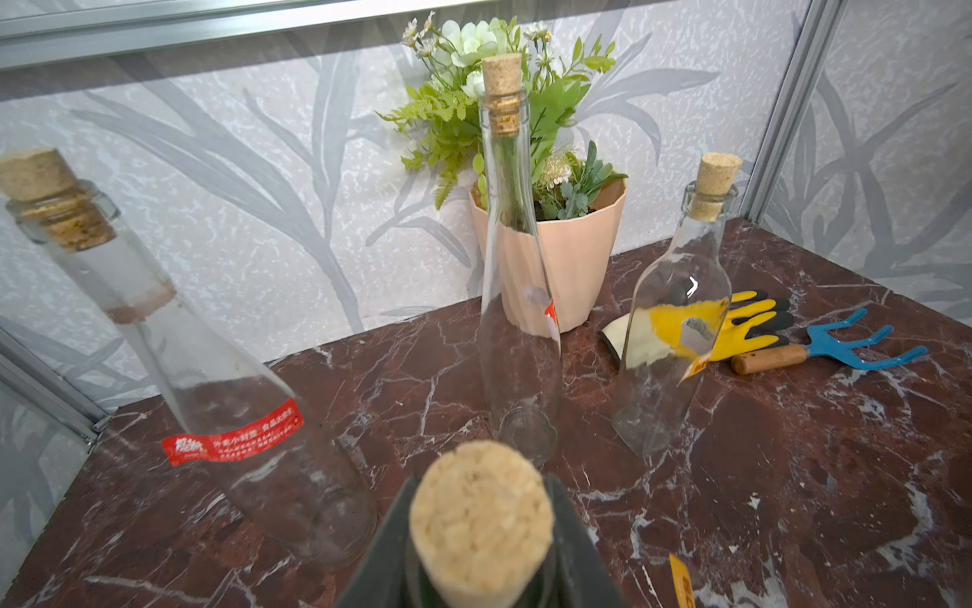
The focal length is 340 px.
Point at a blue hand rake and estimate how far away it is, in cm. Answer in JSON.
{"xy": [764, 359], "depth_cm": 40.5}
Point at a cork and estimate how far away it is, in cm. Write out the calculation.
Position in the image: (481, 516)
Endpoints: (409, 524), (552, 524)
Size in pixels = 552 - 409 = 143 px
Physical size: about 2.8 cm
Depth = focal length * physical size / size in pixels = 340 * 2.8 / 143 = 6.7 cm
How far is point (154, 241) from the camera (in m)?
0.421
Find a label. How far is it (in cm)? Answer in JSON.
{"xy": [231, 446], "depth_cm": 20.4}
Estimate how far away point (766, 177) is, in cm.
65.6
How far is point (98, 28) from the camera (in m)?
0.298
